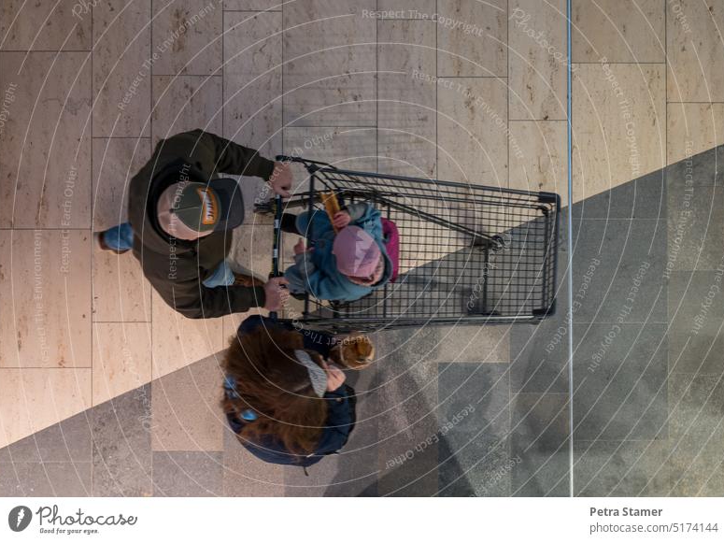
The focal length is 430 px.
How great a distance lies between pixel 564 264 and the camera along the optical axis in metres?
1.71

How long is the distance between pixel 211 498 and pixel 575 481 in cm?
138

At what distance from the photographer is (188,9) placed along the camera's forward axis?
167 cm

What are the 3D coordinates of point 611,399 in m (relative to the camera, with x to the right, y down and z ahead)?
(1.00, 0.51, 1.72)

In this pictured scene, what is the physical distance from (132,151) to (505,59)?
4.98ft

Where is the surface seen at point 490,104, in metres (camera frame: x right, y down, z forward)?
(0.51, -0.66, 1.70)

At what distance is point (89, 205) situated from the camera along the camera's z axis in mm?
1717

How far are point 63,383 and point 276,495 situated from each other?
3.14 ft

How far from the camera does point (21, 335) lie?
172 cm

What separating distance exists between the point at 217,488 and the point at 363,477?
58cm

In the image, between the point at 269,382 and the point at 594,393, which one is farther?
the point at 594,393

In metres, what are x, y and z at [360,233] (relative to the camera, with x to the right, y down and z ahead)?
(-0.01, -0.12, 1.30)

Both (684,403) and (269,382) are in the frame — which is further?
(684,403)

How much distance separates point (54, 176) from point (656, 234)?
240 centimetres

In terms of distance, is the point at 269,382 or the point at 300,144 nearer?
the point at 269,382

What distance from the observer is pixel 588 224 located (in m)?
1.73

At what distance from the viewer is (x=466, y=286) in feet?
5.69

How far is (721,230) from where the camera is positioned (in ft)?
5.59

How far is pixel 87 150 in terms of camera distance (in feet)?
5.61

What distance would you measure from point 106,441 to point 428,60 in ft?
6.46

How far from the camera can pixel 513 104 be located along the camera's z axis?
1.70 m
